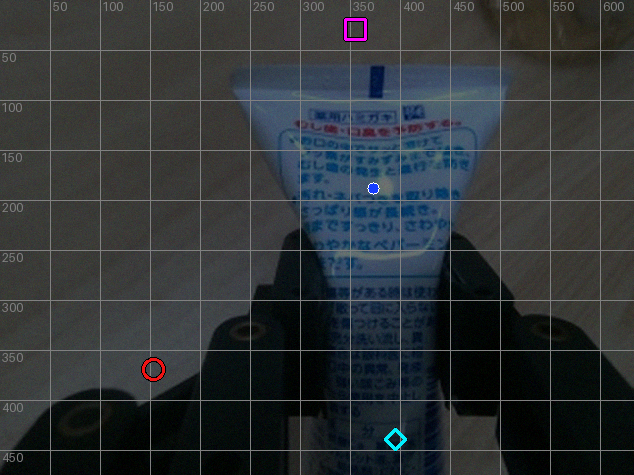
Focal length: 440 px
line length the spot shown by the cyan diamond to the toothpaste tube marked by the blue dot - 4.9 centimeters.
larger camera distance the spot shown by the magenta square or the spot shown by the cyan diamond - The spot shown by the magenta square.
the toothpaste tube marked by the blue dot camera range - 8.8 centimeters.
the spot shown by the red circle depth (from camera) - 14.7 centimeters.
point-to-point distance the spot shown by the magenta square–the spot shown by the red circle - 15.5 centimeters.
